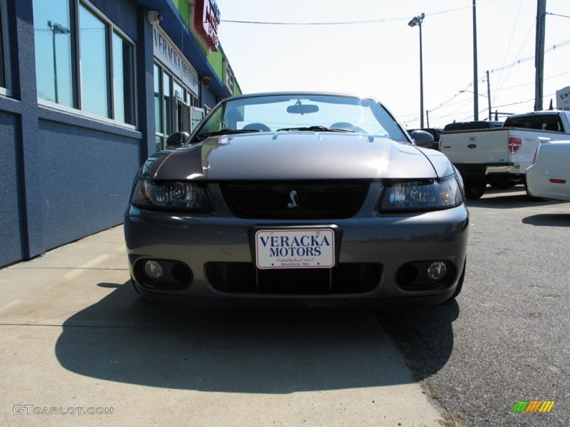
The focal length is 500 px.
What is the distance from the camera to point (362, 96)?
3.87m

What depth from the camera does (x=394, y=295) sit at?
2223mm

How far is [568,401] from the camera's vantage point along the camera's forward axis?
1814mm

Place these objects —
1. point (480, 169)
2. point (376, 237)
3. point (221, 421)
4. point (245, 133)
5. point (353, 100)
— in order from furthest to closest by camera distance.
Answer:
point (480, 169) → point (353, 100) → point (245, 133) → point (376, 237) → point (221, 421)

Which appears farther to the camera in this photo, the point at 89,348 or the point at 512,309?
the point at 512,309

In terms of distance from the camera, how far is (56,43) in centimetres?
509

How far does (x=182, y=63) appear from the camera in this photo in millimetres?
11758

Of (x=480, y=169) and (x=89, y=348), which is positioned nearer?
(x=89, y=348)

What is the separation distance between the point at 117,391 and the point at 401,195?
4.77 feet

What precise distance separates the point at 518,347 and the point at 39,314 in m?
2.53

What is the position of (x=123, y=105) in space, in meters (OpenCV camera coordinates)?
(-2.41, -1.61, 7.46)

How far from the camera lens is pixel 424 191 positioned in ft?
7.63

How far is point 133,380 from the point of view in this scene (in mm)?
2033

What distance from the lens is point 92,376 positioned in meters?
2.07

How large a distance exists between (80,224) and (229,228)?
3.73 m

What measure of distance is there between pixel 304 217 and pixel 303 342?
65 cm

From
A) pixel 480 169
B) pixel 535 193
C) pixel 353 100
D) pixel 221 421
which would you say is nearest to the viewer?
pixel 221 421

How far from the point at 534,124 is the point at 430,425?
1150 centimetres

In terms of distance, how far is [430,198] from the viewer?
2.32 meters

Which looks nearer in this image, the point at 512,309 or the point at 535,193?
the point at 512,309

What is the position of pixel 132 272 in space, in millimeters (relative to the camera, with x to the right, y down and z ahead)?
(-729, 281, 2393)

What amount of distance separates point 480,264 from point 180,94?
895cm

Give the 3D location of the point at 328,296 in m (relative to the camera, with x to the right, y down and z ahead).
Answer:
(0.19, 0.37, 2.20)
